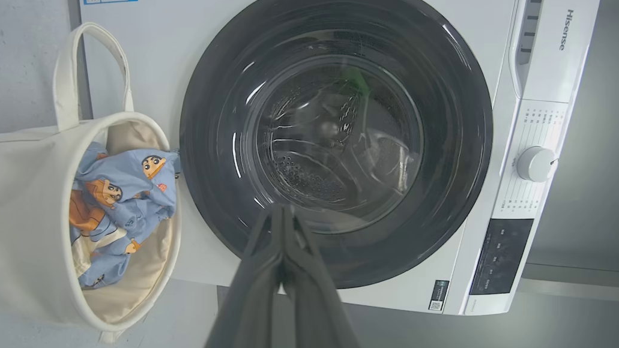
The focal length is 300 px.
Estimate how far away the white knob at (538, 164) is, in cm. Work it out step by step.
Real span ≈ 6.7 cm
Opposite edges: (518, 159), (555, 169)
Span in the image = √((555 - 518)² + (169 - 159)²) = 38 px
Depth = focal length × real span / span in the image = 300 × 6.7 / 38 = 52.9 cm
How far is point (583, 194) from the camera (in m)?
1.135
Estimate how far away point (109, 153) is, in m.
0.523
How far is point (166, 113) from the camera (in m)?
0.558
